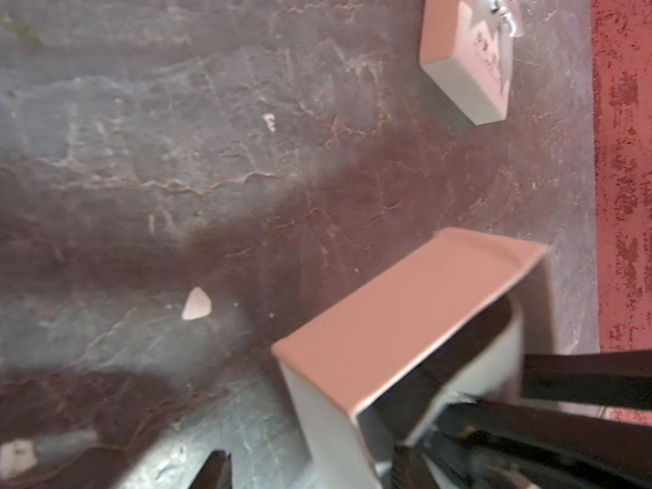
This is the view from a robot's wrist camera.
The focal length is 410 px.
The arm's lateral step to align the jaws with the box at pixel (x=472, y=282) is 1.7 inches right.
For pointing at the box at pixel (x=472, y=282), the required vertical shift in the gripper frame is up.
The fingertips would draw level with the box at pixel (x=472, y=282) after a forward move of 1.1 inches.
